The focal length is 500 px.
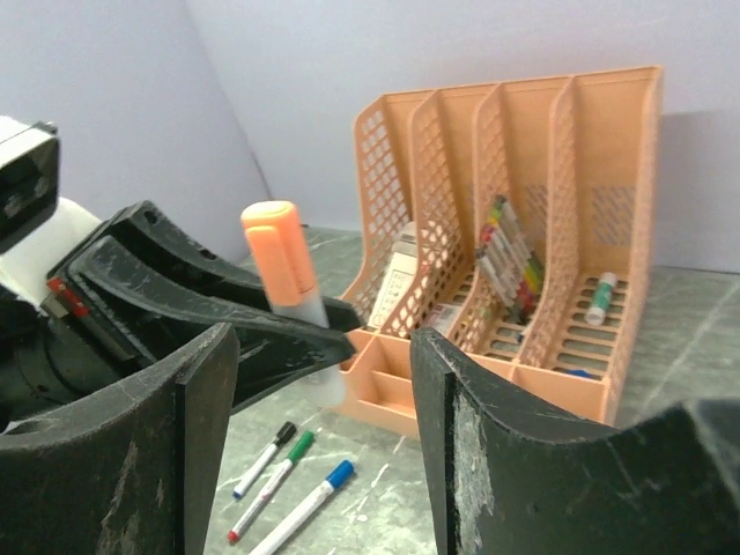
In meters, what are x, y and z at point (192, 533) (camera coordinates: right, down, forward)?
(-0.038, 0.054, 0.103)

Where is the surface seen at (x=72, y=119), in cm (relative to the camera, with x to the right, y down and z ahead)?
(-44.0, -23.3, 71.2)

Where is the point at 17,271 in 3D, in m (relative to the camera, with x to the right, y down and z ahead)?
(-0.142, -0.003, 0.193)

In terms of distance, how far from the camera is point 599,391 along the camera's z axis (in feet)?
1.492

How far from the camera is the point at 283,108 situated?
87.4 centimetres

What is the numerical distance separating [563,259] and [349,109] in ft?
1.338

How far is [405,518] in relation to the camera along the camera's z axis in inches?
19.26

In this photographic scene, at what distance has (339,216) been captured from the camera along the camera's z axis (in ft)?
3.213

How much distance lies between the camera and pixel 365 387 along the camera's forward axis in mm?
571

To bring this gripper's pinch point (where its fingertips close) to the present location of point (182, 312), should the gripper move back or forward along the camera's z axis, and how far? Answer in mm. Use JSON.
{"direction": "forward", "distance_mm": 63}

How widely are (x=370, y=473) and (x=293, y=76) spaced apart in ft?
2.028

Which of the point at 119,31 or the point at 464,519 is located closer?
the point at 464,519

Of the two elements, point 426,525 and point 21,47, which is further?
point 21,47

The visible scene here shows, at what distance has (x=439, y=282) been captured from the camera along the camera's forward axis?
700 mm

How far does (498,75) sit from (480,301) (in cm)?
28.4

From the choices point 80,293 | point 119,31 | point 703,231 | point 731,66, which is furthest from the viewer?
point 119,31

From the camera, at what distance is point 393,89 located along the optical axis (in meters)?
0.730

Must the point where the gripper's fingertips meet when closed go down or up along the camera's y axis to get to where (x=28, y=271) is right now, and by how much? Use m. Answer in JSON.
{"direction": "up", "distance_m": 0.021}

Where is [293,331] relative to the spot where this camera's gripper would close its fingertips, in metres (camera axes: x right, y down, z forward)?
(-0.021, 0.006, 0.076)

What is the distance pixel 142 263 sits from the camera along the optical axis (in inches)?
8.51

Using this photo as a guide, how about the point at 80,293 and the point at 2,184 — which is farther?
the point at 80,293

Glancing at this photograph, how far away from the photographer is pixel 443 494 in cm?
10.4

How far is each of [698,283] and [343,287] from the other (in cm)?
48.5

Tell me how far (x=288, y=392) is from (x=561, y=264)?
1.237 ft

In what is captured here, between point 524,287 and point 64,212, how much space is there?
1.789 feet

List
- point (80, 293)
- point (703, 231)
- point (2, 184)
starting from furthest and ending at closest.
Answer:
point (703, 231) → point (80, 293) → point (2, 184)

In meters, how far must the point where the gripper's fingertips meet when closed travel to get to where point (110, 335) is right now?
0.116
